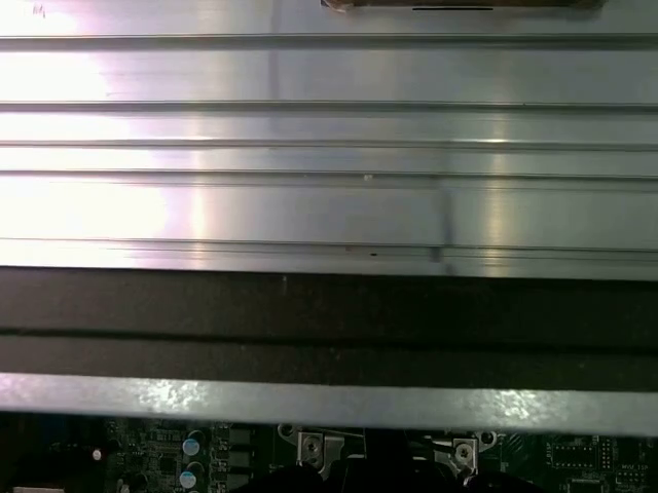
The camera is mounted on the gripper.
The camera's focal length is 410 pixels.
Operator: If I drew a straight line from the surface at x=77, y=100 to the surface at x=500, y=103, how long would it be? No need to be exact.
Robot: about 9 inches
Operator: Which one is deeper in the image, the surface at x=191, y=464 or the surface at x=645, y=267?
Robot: the surface at x=645, y=267
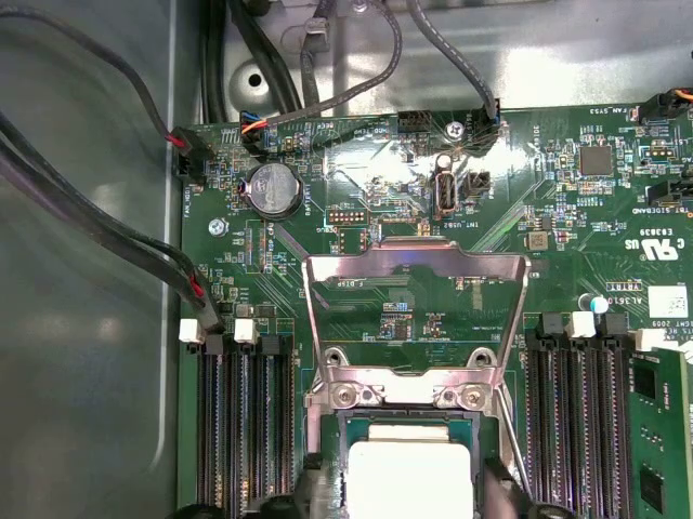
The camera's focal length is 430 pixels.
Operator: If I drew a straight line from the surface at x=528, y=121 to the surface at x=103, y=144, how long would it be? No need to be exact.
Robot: about 6 inches
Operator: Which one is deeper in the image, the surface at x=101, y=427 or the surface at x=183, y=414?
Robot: the surface at x=183, y=414
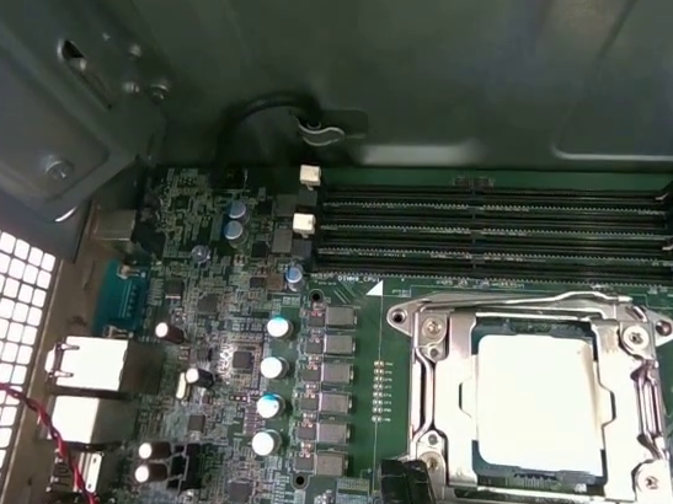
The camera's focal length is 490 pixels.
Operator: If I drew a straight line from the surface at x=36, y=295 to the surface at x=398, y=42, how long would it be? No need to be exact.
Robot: about 5 inches
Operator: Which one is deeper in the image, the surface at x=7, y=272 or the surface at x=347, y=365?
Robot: the surface at x=347, y=365
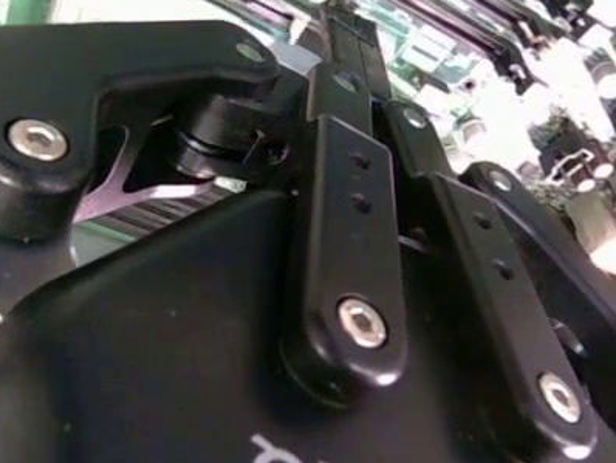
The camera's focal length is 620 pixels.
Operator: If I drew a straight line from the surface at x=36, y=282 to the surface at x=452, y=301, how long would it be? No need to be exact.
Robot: about 2 inches
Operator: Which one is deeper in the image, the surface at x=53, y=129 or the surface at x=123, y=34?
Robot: the surface at x=123, y=34
